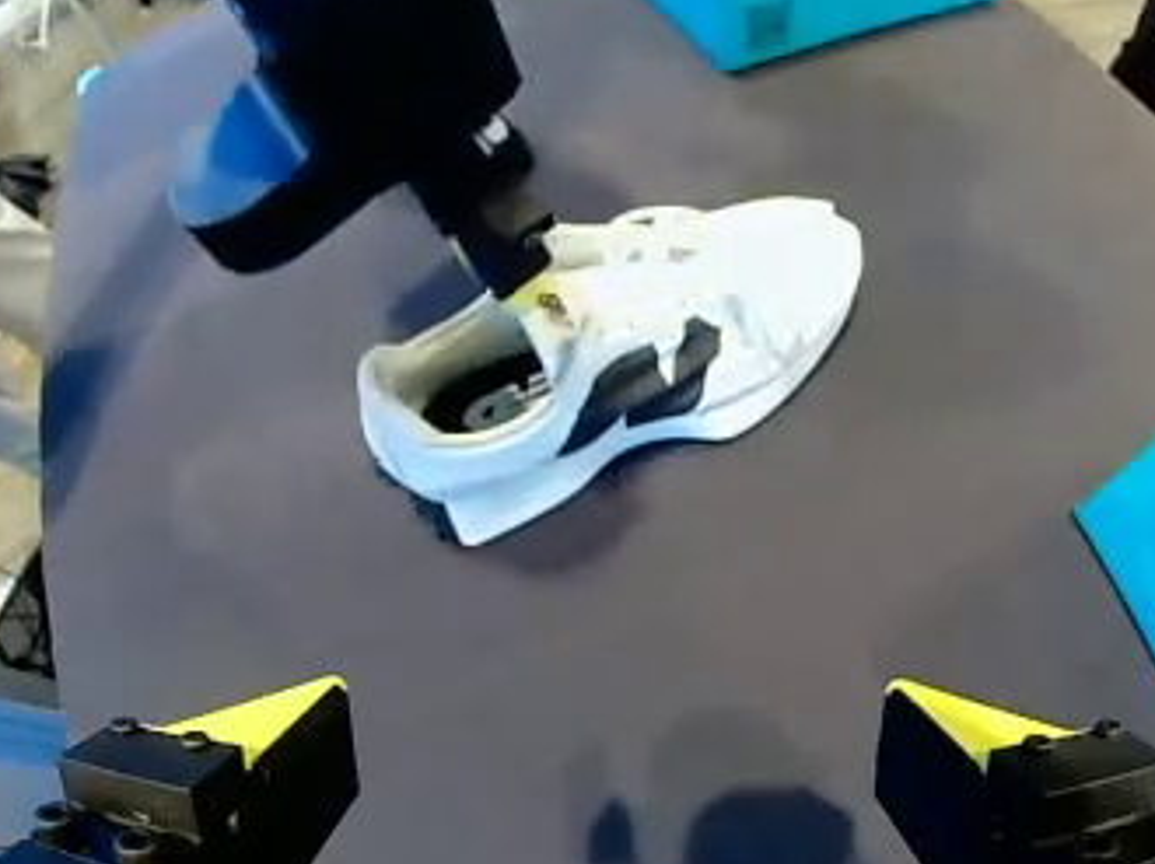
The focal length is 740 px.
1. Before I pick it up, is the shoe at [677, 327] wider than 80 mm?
Yes
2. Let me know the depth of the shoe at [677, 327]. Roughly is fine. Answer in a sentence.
The depth is 350 mm.
